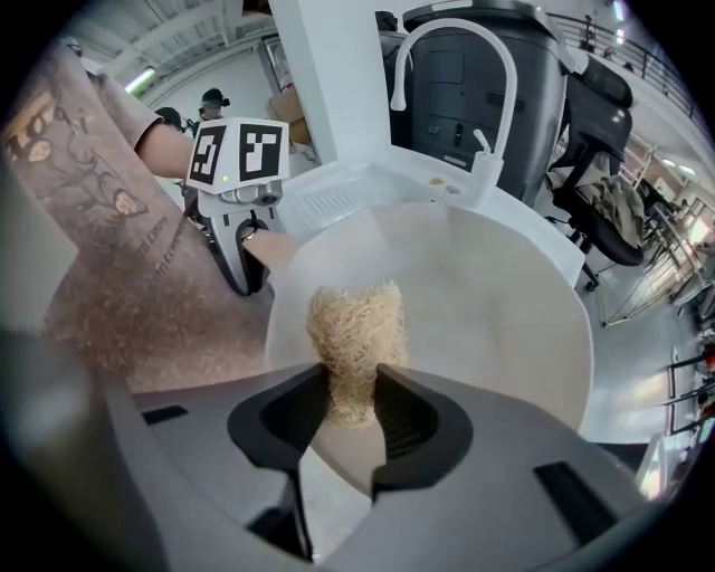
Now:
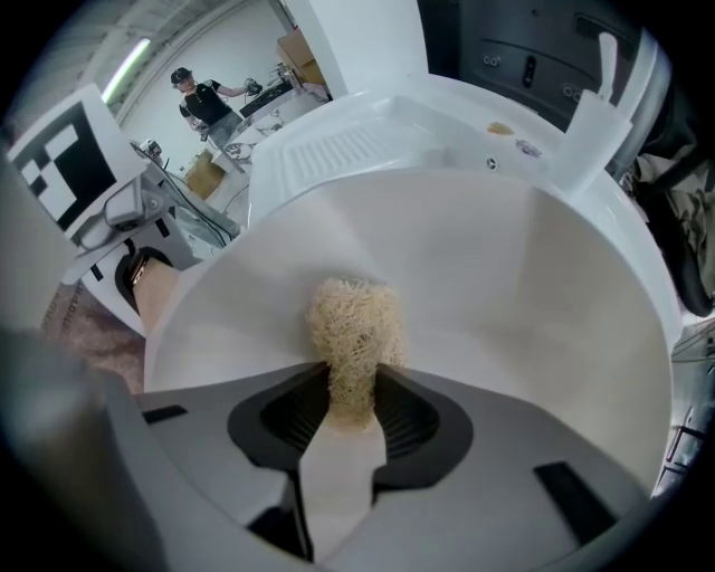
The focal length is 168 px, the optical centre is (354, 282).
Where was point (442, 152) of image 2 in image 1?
[403, 199]
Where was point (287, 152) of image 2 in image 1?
[300, 197]
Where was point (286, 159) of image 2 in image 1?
[300, 201]
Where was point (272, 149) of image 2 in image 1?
[285, 193]
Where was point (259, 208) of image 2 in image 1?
[292, 229]
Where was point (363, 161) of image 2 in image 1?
[356, 205]
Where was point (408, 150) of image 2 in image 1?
[382, 199]
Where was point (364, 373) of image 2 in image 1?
moved
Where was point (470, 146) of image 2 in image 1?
[419, 194]
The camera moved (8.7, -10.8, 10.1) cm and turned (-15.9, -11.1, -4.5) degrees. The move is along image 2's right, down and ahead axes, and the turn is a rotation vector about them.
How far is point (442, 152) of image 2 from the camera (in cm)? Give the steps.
Same point in image 1: (403, 199)
Lens distortion: too large to triangulate
Depth by eye ≈ 23.9 cm
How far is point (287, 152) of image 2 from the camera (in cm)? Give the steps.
Same point in image 1: (300, 197)
Lens distortion: too large to triangulate
Depth by eye ≈ 29.5 cm
